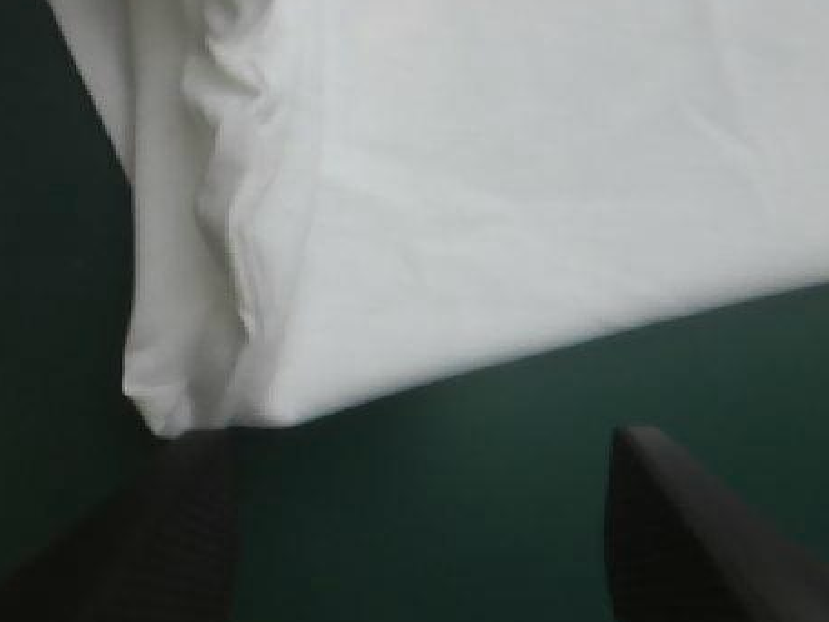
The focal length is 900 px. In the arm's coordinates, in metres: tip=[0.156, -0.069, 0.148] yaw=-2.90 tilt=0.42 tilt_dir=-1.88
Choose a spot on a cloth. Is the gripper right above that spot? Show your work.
Cloth: at (446, 119)
Going straight down, the gripper lands at: (346, 400)
Error right in the image ~ 0.024 m
Error up in the image ~ 0.061 m
Image right, in the arm's axes = (cos(yaw), sin(yaw)) = (cos(-2.90), sin(-2.90)) = (-0.971, -0.239)
Image up, in the arm's axes = (-sin(yaw), cos(yaw)) = (0.239, -0.971)
Move = error right * image right + error up * image up = 0.024 * (-0.971, -0.239) + 0.061 * (0.239, -0.971) = (-0.009, -0.065) m
New position = tip + move = (0.156, -0.069) + (-0.009, -0.065) = (0.147, -0.134) m
Length of the move = sqrt((-0.009)**2 + (-0.065)**2) = 0.066 m
Lined up (within 0.02 m)? 0.066 >= 0.02, so no
